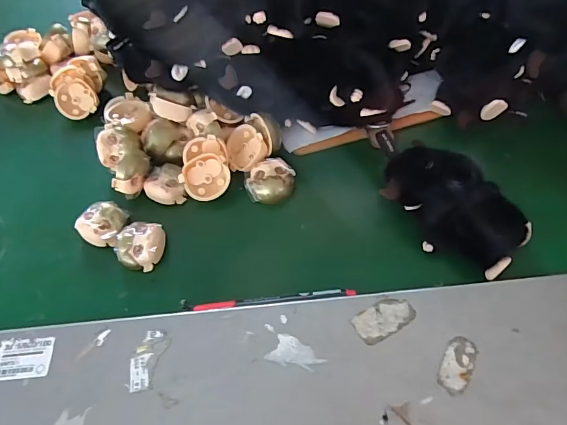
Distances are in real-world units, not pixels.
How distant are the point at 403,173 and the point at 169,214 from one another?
24.1 cm

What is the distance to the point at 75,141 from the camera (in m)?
0.51

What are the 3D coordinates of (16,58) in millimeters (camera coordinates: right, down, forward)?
(-330, -191, 507)

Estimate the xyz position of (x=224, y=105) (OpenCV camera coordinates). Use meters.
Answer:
(-0.065, -0.118, 0.451)

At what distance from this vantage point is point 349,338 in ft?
1.07

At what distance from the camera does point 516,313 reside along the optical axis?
1.066 ft

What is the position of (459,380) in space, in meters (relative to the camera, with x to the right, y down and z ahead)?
(0.129, 0.124, 0.302)

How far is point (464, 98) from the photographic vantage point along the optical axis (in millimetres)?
440

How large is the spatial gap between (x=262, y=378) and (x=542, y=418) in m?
0.20

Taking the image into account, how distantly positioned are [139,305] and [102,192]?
0.539ft

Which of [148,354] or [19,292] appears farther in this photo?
[19,292]

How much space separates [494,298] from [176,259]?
29.0cm

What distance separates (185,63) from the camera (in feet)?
1.35

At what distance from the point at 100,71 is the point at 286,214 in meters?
0.31

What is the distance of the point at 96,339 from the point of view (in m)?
0.34

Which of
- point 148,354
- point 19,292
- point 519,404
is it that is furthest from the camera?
point 19,292

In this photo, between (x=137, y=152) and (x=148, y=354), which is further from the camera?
(x=137, y=152)

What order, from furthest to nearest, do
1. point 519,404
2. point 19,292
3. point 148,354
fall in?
point 19,292, point 148,354, point 519,404

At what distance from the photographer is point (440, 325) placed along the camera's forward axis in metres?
0.32

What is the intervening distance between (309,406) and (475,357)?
0.426ft

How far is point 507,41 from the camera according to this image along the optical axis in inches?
16.66

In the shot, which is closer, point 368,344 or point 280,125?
point 368,344

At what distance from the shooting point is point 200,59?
41.4cm
